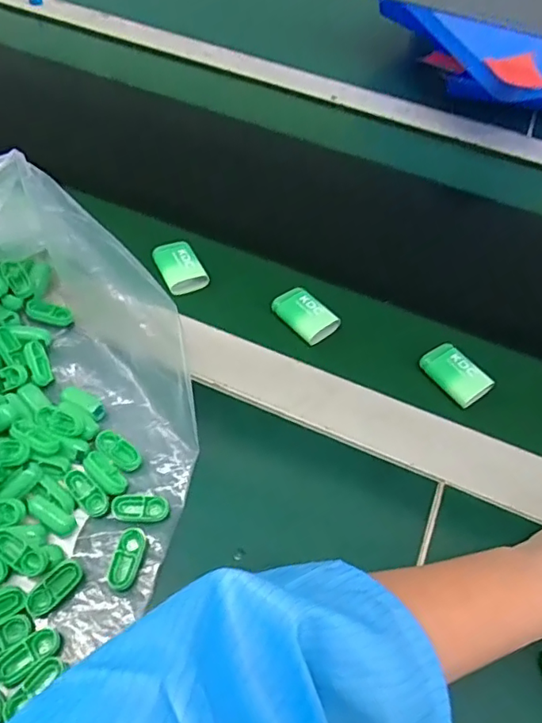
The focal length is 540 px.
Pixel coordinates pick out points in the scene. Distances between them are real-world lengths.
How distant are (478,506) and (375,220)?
1.416ft

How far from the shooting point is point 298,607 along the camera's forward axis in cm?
22.6

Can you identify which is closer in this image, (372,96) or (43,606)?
(43,606)

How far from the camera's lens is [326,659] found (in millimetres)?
224

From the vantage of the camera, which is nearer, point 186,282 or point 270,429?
point 270,429

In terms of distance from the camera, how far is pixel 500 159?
0.629m

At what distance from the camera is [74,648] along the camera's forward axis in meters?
0.296

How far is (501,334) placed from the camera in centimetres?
70.8

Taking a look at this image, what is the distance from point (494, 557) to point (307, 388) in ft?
0.543

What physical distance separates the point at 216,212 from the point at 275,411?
1.633 ft

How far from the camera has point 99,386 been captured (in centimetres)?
39.5

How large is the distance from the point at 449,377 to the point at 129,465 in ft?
0.807

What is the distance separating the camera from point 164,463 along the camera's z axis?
1.177 ft

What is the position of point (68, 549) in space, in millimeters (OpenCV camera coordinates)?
(-121, 113, 325)

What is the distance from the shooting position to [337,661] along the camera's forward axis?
224 mm

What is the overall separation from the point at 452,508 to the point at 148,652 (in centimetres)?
23.5

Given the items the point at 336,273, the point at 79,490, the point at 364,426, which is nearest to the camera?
the point at 79,490

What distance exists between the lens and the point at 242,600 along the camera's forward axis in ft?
0.767

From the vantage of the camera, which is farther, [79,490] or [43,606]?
[79,490]

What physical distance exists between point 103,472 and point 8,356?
116 mm

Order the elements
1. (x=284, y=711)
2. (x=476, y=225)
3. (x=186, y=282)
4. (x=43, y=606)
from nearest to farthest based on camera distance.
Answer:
(x=284, y=711) → (x=43, y=606) → (x=186, y=282) → (x=476, y=225)

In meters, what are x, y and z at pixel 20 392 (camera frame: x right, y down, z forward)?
(-0.173, 0.022, 0.375)

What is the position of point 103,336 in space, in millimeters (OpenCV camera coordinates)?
(-127, -19, 410)
